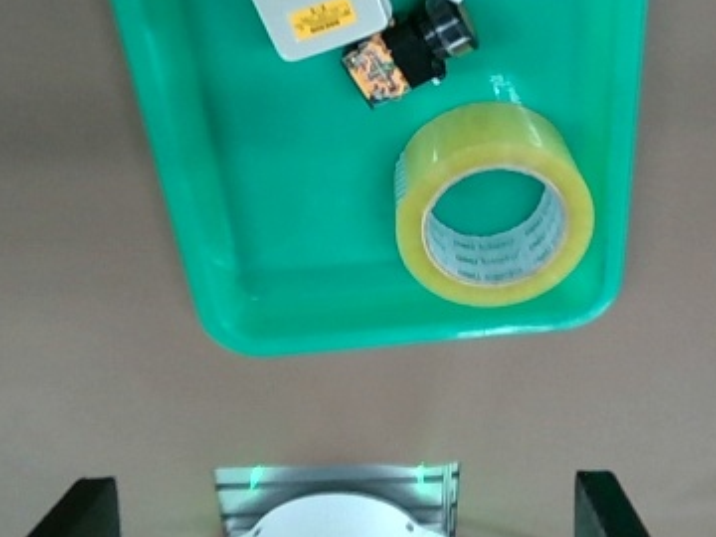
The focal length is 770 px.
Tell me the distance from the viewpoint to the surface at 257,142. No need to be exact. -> Approximately 45 cm
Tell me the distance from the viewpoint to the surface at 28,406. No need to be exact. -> Approximately 58 cm
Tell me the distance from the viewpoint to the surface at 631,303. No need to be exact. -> Approximately 52 cm
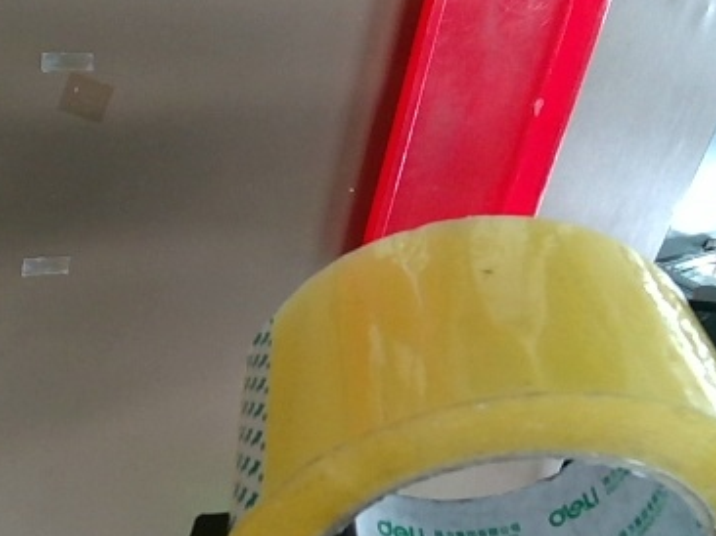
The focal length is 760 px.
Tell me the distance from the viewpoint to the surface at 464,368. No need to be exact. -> Approximately 12 cm
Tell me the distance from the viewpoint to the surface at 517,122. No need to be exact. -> Approximately 80 cm
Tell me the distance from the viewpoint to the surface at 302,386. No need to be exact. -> Approximately 14 cm
